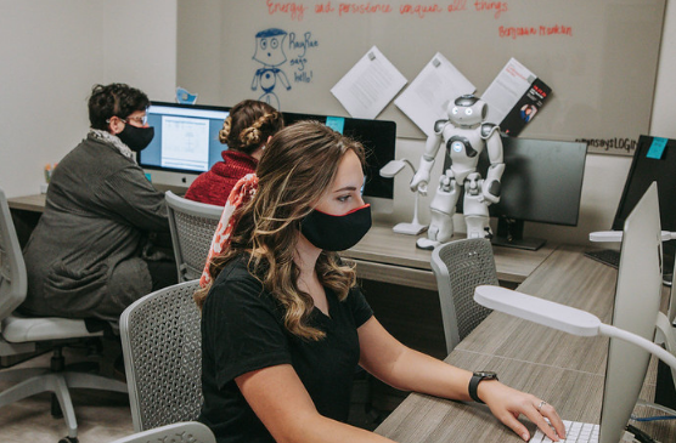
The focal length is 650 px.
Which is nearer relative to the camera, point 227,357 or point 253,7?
point 227,357

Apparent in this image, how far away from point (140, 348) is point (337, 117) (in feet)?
5.56

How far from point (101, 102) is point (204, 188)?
23.7 inches

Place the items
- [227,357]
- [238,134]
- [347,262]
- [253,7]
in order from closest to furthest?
[227,357] → [347,262] → [238,134] → [253,7]

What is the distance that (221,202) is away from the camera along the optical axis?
90.3 inches

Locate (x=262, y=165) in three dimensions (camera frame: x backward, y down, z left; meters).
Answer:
(-1.14, -0.10, 0.13)

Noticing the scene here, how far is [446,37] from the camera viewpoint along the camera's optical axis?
8.63ft

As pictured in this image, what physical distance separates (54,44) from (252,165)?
1.42 metres

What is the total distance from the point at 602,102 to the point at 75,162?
197 cm

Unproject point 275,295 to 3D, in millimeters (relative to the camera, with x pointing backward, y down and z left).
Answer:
(-1071, 123, 103)

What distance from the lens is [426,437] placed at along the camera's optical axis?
1041 mm

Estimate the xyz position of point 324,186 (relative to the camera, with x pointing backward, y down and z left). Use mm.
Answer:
(-1100, -60, 24)

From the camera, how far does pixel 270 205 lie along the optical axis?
110 centimetres

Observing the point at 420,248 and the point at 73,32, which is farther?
the point at 73,32

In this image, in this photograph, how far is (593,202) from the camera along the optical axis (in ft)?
8.19

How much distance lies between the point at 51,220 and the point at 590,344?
191cm

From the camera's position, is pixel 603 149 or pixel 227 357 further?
pixel 603 149

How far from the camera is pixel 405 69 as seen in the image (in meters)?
2.72

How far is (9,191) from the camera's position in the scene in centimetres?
295

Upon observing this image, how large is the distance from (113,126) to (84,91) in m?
0.88

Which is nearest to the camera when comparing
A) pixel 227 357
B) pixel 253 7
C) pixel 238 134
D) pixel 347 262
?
pixel 227 357

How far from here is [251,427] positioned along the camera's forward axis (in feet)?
3.53

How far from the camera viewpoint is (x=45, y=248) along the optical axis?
239 cm
